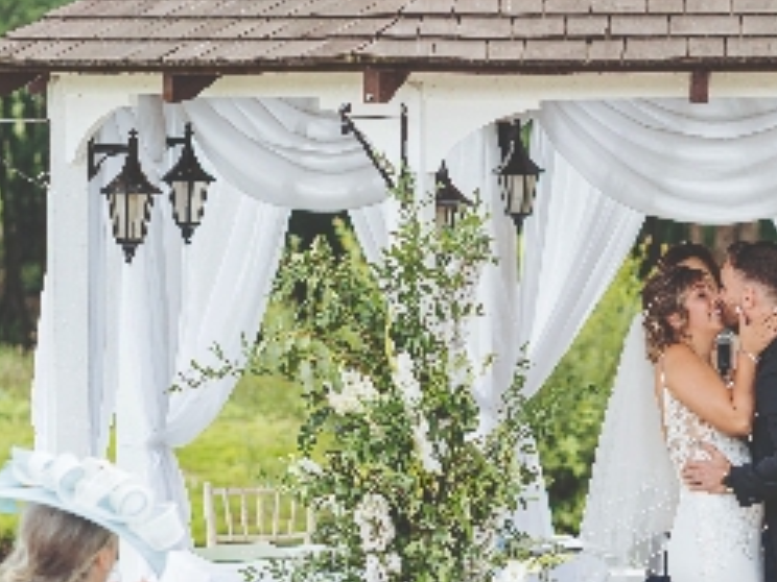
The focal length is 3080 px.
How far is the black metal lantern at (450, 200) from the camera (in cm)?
1162.5
